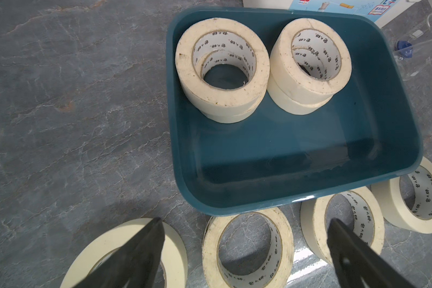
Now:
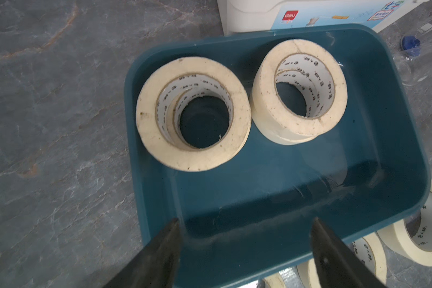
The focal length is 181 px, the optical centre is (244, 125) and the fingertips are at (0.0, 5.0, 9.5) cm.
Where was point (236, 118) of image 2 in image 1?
[258, 70]
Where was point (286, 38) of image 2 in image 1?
[301, 17]
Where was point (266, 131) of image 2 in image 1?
[278, 96]
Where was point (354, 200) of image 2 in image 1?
[353, 166]
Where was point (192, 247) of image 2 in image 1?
[207, 188]
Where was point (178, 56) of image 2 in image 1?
[213, 17]
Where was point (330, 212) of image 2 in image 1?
[332, 174]
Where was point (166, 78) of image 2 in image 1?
[202, 30]
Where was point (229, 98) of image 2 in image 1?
[253, 54]
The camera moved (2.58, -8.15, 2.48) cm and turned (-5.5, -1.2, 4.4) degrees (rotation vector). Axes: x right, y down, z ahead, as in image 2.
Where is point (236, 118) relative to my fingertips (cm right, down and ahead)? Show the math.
In image 1: (258, 70)
Lens distortion: small
With the camera's turn undone = (258, 70) rotated by (5.5, 1.2, -4.4) degrees = (257, 49)
Shift in y = 49 - 118 = -69 px
Pixels from centre = 49 - 125 = -76 px
Depth = (focal length * move down - pixels from centre * move ahead) / shift = (181 * (-8.15) - (-76) * 2.48) / (-69) = (-1475.15 - (-188.48)) / (-69) = -1286.67 / (-69) = 18.6 cm
Right of the camera = (x - centre x) * depth / focal length = (236 - 244) * 18.6 / 181 = -0.8 cm
Down from the camera = (y - centre y) * depth / focal length = (118 - 125) * 18.6 / 181 = -0.7 cm
Offset = (right, down, depth) - fingertips = (-0.8, -0.7, 18.6) - (0.0, 5.0, 9.5) = (-0.8, -5.7, 9.1) cm
Is that point where the fingertips would close? no
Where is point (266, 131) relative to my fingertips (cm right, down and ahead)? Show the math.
In image 1: (278, 96)
Lens distortion: small
With the camera's turn undone = (278, 96) rotated by (5.5, 1.2, -4.4) degrees = (280, 75)
Shift in y = 75 - 131 = -56 px
Pixels from centre = 75 - 125 = -50 px
Depth = (focal length * move down - pixels from centre * move ahead) / shift = (181 * (-8.15) - (-50) * 2.48) / (-56) = (-1475.15 - (-124)) / (-56) = -1351.15 / (-56) = 24.1 cm
Right of the camera = (x - centre x) * depth / focal length = (266 - 244) * 24.1 / 181 = 2.9 cm
Down from the camera = (y - centre y) * depth / focal length = (131 - 125) * 24.1 / 181 = 0.8 cm
Offset = (right, down, depth) - fingertips = (2.9, 0.8, 24.1) - (0.0, 5.0, 9.5) = (2.9, -4.2, 14.6) cm
Is that point where the fingertips would close? no
